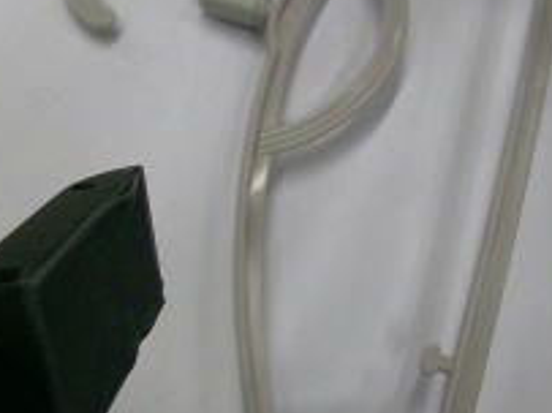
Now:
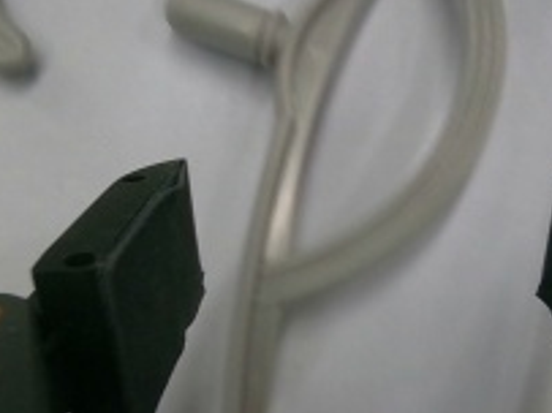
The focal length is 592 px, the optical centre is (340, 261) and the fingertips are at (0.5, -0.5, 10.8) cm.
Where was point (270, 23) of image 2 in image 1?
[262, 1]
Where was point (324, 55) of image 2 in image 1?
[297, 23]
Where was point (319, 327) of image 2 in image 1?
[307, 175]
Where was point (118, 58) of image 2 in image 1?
[168, 27]
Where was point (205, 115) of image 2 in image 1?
[222, 60]
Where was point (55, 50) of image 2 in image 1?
[131, 22]
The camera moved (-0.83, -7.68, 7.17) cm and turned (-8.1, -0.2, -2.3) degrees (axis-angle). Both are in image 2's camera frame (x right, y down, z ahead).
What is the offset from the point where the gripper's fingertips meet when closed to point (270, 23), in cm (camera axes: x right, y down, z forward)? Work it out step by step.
Match in image 1: (262, 1)
Lens distortion: small
Corrected for the turn = (262, 1) rotated by (8.1, 0.2, 2.3) degrees = (271, -109)
Shift in y = -109 − 23 = -132 px
Pixels from centre = -109 − 261 = -370 px
Depth = (focal length × move down − pixels from centre × move ahead) ÷ shift = (592 × (-7.68) − (-370) × 7.17) ÷ (-132) = (-4546.56 − (-2652.9)) ÷ (-132) = -1893.66 ÷ (-132) = 14.3 cm
Right of the camera = (x − centre x) × depth ÷ focal length = (270 − 340) × 14.3 ÷ 592 = -1.7 cm
Down from the camera = (y − centre y) × depth ÷ focal length = (23 − 261) × 14.3 ÷ 592 = -5.7 cm
From the fingertips = (right, down, depth) − fingertips = (-1.7, -5.7, 14.3) − (0.5, -0.5, 10.8) = (-2.2, -5.2, 3.5) cm
Would closing now pinch that exact spot? no
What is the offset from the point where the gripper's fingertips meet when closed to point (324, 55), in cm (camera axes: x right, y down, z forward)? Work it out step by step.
Match in image 1: (297, 23)
Lens distortion: small
Corrected for the turn = (297, 23) rotated by (8.1, 0.2, 2.3) degrees = (308, -82)
Shift in y = -82 − 55 = -137 px
Pixels from centre = -82 − 261 = -343 px
Depth = (focal length × move down − pixels from centre × move ahead) ÷ shift = (592 × (-7.68) − (-343) × 7.17) ÷ (-137) = (-4546.56 − (-2459.31)) ÷ (-137) = -2087.25 ÷ (-137) = 15.2 cm
Right of the camera = (x − centre x) × depth ÷ focal length = (324 − 340) × 15.2 ÷ 592 = -0.4 cm
Down from the camera = (y − centre y) × depth ÷ focal length = (55 − 261) × 15.2 ÷ 592 = -5.3 cm
From the fingertips = (right, down, depth) − fingertips = (-0.4, -5.3, 15.2) − (0.5, -0.5, 10.8) = (-0.9, -4.8, 4.4) cm
Would closing now pinch that exact spot? no
